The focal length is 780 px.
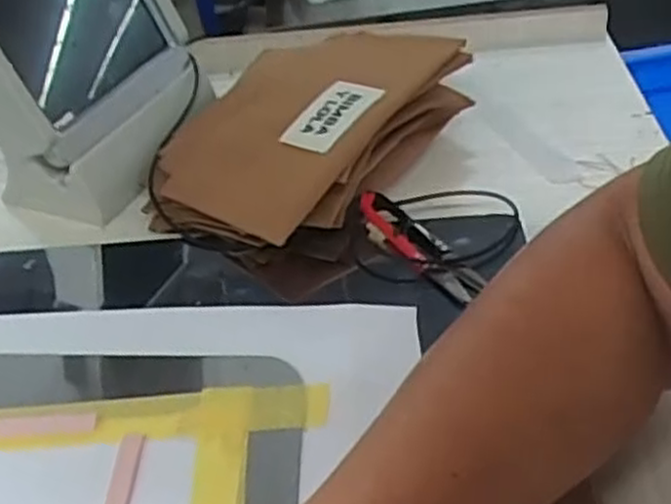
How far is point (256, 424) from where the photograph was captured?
0.36 metres

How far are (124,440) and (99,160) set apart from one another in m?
0.22

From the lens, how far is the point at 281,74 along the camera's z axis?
0.56 metres

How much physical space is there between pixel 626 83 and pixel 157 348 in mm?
407

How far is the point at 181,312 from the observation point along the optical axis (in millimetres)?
416

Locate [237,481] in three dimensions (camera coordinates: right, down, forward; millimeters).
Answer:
(-42, 97, 334)

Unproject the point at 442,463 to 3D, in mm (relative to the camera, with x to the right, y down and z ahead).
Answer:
(36, 71, 261)

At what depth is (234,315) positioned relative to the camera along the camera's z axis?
16.22 inches

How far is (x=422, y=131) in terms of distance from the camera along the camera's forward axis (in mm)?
524

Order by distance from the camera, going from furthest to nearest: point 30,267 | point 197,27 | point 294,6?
point 197,27
point 294,6
point 30,267

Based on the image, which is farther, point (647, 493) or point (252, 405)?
point (252, 405)

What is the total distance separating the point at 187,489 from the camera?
33.6 cm

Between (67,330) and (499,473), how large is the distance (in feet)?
0.81

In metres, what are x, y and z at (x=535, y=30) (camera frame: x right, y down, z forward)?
(0.169, -0.186, 0.655)

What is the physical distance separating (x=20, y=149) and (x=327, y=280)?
0.22 meters

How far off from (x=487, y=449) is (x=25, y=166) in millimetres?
378

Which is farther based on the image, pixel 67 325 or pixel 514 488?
pixel 67 325

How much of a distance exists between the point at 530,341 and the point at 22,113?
348mm

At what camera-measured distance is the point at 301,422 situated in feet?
1.16

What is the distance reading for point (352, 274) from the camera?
45.0 cm

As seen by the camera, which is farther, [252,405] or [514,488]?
[252,405]

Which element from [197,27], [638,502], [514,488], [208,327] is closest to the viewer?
[514,488]

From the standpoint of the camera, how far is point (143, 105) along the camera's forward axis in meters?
0.53
